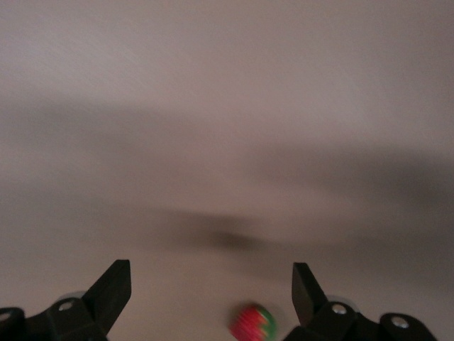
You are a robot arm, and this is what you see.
- Before grasping the small red green-topped strawberry, what lateral and vertical alignment move is needed, in centimeters? Positive means left and down.
= -3.1, +6.9
- What forward distance along the gripper's pointing direction separates the fingertips from the small red green-topped strawberry, in centimeters?
= 5.7
